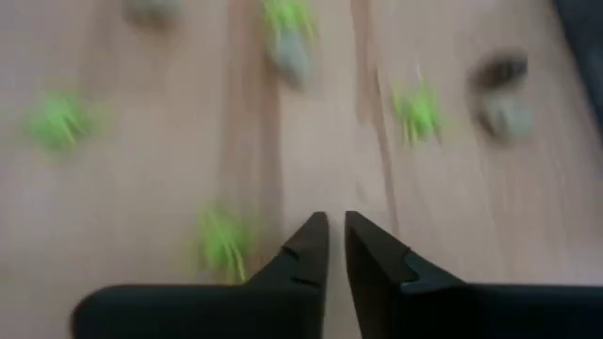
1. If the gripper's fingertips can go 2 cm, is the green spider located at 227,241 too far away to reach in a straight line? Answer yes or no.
Yes
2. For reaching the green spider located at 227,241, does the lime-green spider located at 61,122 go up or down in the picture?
Down
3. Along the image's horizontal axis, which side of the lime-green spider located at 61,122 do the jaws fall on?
Right
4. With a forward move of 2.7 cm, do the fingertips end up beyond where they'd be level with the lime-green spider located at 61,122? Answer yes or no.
Yes
